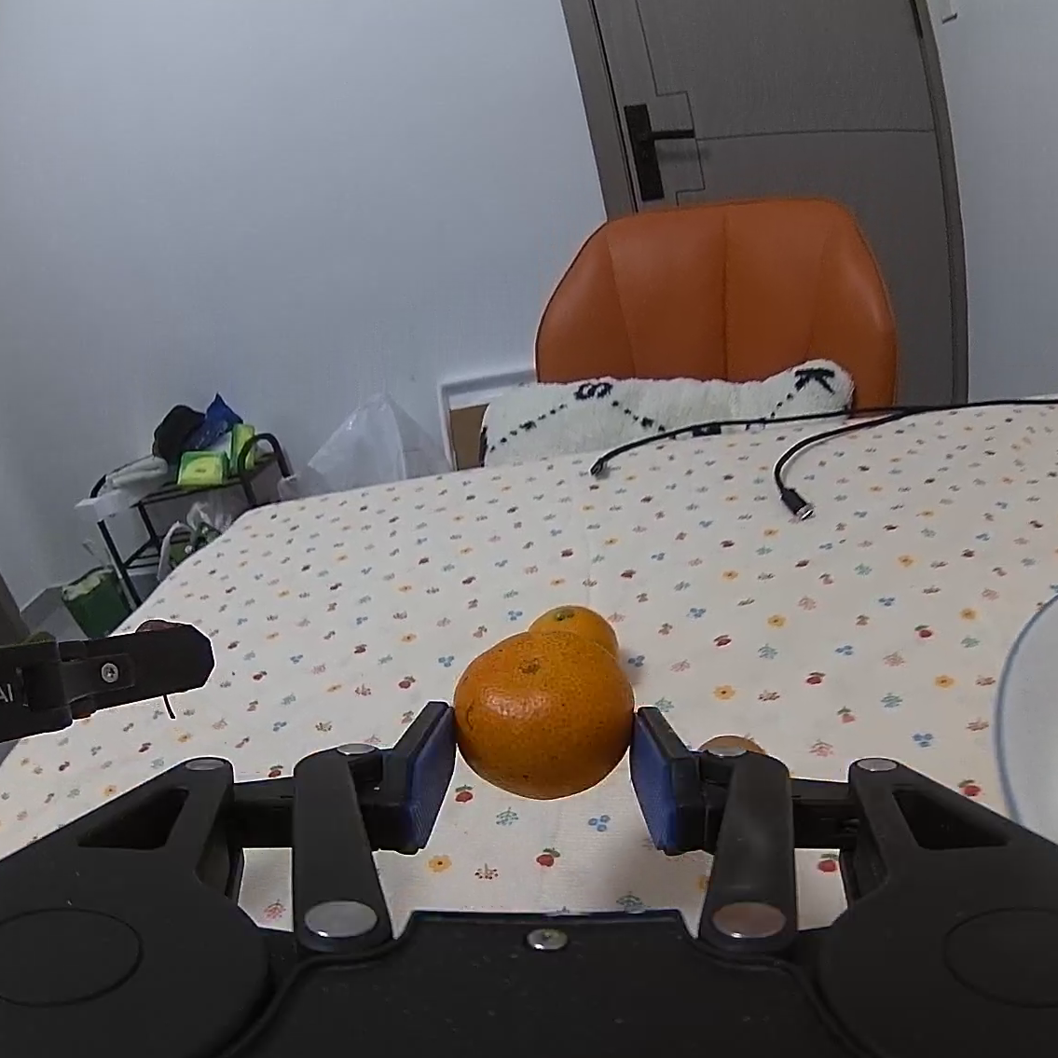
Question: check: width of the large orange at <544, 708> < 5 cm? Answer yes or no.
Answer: yes

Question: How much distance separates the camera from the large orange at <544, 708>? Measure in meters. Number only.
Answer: 0.130

